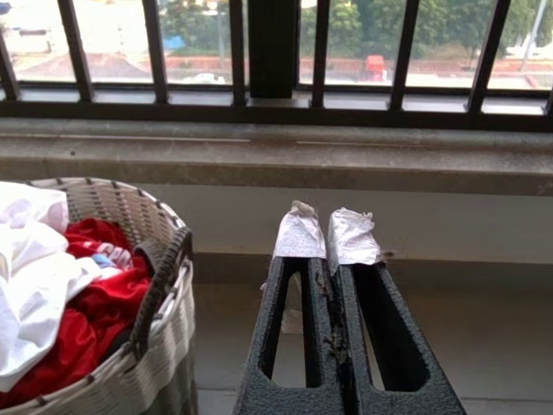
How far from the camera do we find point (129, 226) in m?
0.680

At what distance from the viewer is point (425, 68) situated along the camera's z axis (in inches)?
34.81

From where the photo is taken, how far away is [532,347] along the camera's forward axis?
0.849 m

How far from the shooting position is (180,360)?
0.586 m

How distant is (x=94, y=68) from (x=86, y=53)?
0.092 ft

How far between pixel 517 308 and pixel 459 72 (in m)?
0.413

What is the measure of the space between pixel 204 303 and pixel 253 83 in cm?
39.1

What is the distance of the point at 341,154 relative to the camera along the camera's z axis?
2.841ft

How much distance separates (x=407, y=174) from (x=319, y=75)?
207 mm

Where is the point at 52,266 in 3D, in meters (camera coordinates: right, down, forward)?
(-0.207, 0.054, 0.488)

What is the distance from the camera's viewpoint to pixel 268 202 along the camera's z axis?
905 millimetres

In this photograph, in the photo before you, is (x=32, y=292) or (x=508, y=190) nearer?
(x=32, y=292)

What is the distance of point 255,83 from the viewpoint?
90.5 centimetres

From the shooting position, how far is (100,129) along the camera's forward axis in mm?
908

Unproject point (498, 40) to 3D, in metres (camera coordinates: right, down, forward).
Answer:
(0.328, -0.246, 0.808)

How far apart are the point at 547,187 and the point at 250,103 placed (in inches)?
19.51

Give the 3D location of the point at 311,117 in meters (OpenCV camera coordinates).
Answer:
(0.056, -0.149, 0.908)

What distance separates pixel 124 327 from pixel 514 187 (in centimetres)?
63.7

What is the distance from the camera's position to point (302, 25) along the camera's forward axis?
0.866 m

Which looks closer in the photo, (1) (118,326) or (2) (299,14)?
(1) (118,326)

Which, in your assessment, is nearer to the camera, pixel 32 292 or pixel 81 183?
pixel 32 292
